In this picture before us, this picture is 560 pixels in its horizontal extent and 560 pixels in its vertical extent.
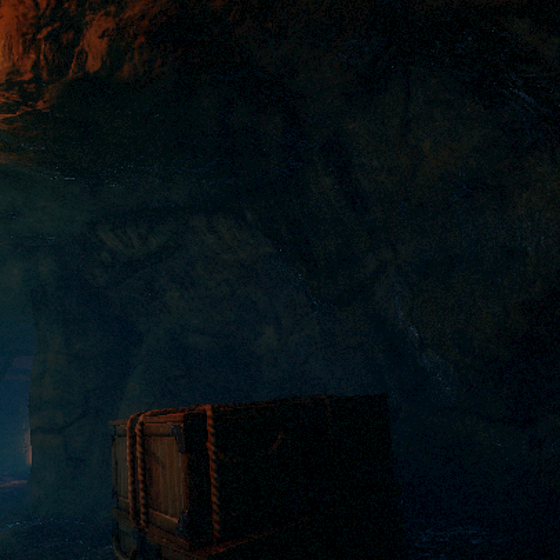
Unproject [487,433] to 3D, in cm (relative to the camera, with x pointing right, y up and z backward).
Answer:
(266, -196, -514)

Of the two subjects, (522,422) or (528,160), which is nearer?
(528,160)

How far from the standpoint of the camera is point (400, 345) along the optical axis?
7.18 metres

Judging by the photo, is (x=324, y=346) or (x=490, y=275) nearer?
(x=490, y=275)

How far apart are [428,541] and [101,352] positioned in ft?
25.0

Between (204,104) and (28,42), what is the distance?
178 centimetres

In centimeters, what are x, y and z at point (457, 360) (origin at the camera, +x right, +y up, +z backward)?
(233, -105, -543)

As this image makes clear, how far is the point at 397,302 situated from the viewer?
22.0 feet

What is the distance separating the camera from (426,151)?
5.33 meters

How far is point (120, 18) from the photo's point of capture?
4.24 meters

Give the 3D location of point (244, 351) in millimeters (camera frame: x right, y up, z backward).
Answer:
(-694, -1533, -9367)

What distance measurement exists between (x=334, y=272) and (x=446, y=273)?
1.94 meters

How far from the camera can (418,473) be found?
18.4ft

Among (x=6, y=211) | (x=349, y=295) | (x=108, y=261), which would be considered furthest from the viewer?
(x=108, y=261)

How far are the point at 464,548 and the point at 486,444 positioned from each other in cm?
144

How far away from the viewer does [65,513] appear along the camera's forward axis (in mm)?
7918

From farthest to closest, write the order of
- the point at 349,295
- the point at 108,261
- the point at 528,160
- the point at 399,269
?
the point at 108,261
the point at 349,295
the point at 399,269
the point at 528,160

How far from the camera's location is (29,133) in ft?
15.6

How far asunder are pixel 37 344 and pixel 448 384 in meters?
8.09

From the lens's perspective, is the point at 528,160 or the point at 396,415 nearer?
the point at 528,160

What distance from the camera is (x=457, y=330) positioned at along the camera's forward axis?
206 inches

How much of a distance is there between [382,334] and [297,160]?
3.06 m

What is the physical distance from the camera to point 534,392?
4.43 metres
